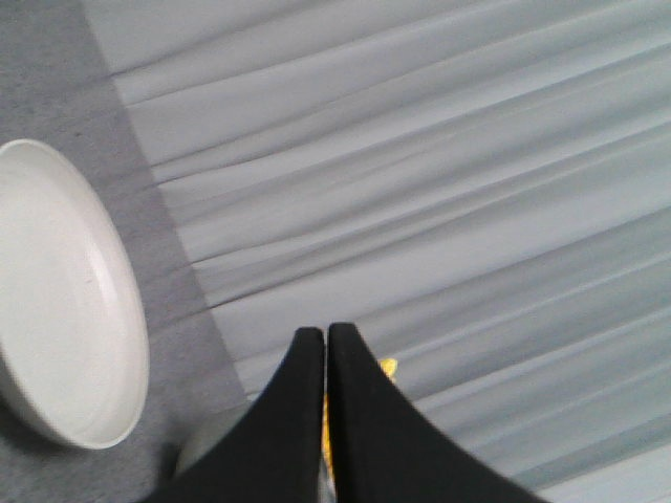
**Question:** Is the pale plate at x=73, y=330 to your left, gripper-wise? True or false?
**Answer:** True.

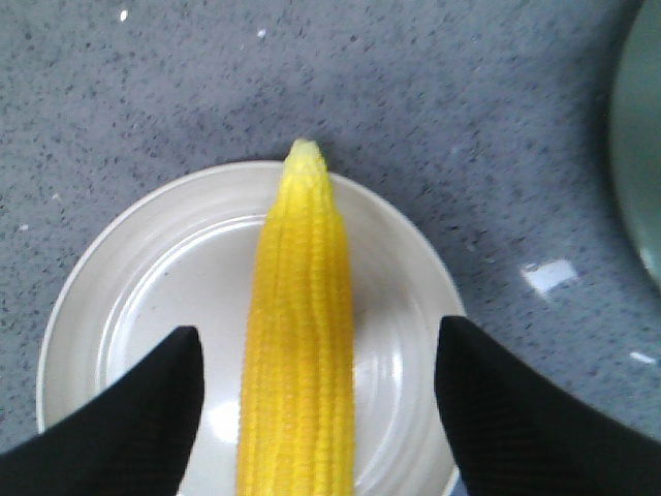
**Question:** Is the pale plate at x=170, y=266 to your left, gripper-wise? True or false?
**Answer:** True.

